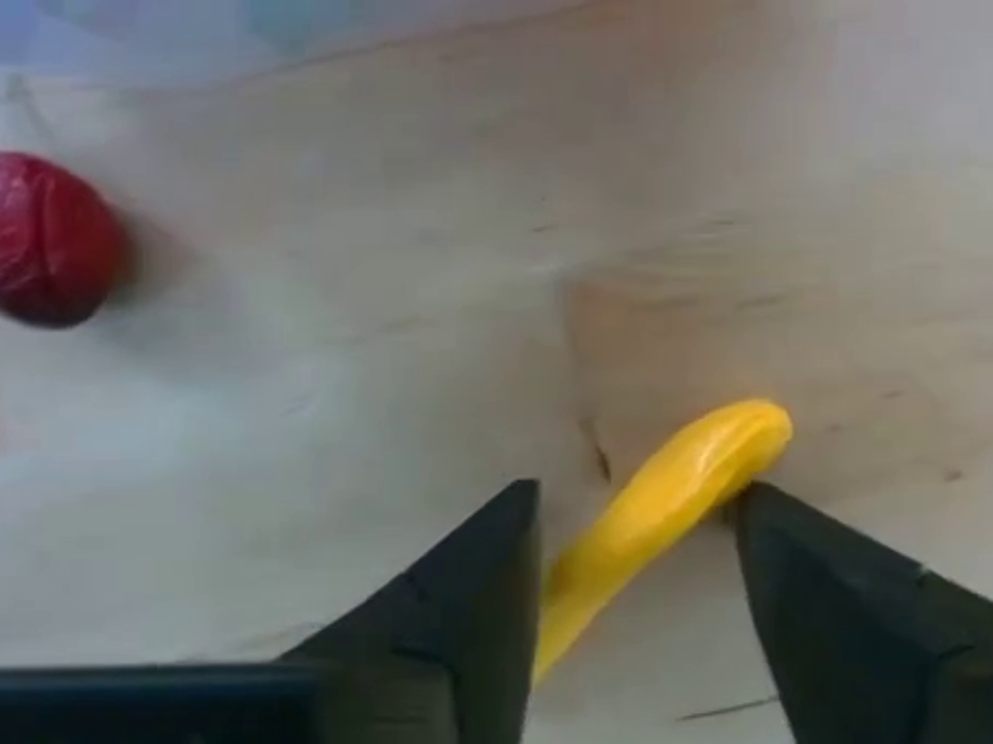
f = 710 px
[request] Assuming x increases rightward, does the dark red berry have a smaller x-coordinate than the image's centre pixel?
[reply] yes
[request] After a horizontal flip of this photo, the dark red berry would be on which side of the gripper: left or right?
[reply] right
